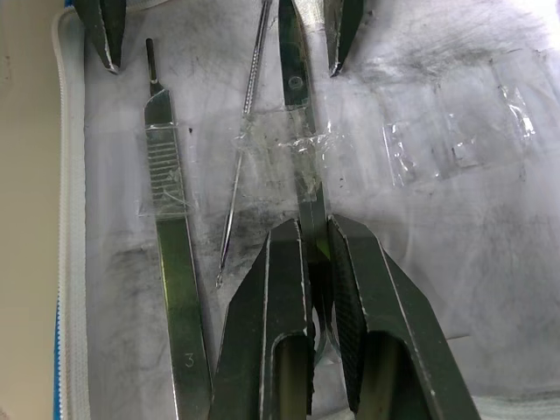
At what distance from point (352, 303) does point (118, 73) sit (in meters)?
0.105

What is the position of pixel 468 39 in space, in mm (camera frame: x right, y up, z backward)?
(65, 58, -118)

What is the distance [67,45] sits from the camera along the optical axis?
0.117 metres

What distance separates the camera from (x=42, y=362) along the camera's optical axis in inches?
3.71

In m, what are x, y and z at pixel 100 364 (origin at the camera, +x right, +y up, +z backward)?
(-0.048, -0.042, -0.091)

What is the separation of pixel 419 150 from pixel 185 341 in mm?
90

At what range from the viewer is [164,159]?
107 mm

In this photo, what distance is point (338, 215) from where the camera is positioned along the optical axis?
0.102 metres

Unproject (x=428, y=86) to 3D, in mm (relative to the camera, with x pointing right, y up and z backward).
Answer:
(49, 40, -114)

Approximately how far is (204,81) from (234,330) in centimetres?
8.5

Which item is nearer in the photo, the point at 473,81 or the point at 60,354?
the point at 60,354

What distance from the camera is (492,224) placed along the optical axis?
10.3cm

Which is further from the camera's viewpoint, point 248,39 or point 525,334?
point 248,39

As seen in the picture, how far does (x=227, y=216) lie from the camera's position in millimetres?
103

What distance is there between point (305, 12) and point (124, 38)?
0.064 meters

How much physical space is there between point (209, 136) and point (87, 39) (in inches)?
2.25

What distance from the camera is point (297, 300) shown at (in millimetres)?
64

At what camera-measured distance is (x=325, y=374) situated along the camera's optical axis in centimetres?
9.2

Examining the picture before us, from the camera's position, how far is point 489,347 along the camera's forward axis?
95 mm

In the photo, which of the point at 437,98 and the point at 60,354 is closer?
the point at 60,354

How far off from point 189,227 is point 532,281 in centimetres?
10.2
